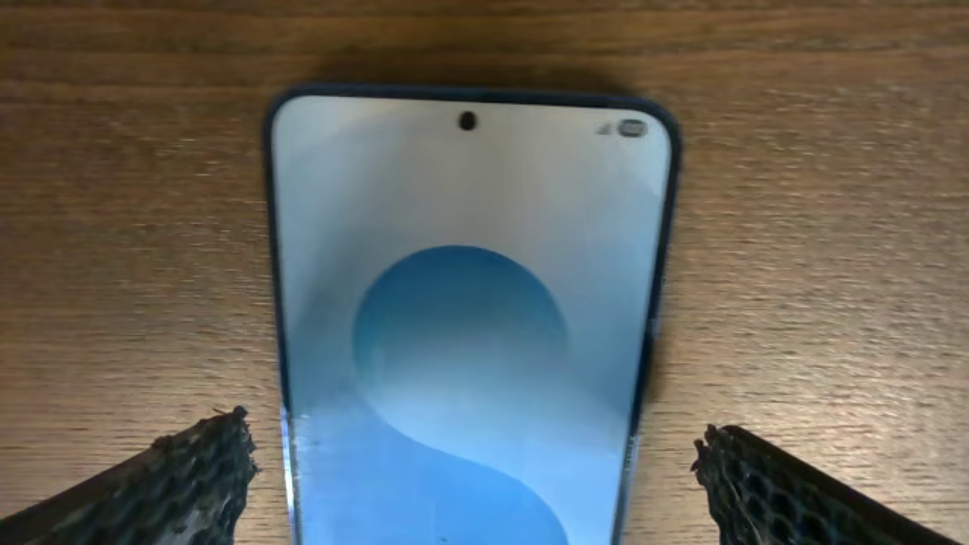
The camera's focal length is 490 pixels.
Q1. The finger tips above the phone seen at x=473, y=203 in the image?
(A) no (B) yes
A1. (A)

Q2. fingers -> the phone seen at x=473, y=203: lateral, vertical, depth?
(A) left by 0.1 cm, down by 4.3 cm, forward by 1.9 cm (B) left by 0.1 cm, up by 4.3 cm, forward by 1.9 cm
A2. (B)

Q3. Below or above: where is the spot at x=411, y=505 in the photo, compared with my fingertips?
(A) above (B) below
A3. (B)

